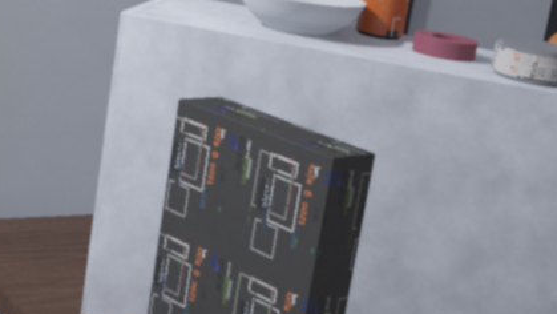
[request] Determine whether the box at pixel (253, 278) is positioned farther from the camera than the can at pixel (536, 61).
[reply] no
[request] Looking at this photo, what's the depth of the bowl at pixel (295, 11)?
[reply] 1.33 metres
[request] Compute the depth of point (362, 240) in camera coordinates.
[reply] 1.33 metres
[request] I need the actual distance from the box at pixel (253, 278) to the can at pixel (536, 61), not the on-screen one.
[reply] 0.38 metres
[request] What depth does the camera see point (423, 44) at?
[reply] 1.37 metres
